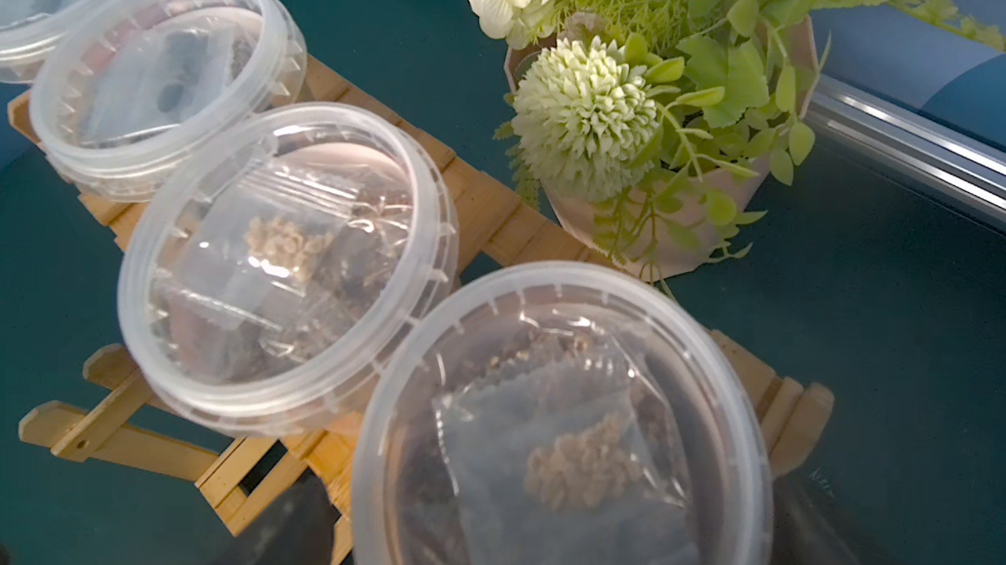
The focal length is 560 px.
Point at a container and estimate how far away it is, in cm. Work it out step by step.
Position in the image: (565, 497)
Edge pixels: (352, 497), (770, 497)
Apparent size = 770 - 352 = 418 px
True size: about 6.8 cm
Distance from the camera = focal length * true size / apparent size = 560 * 6.8 / 418 = 9.1 cm
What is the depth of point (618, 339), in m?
0.10
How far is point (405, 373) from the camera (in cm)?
10.3
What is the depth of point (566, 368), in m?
0.10
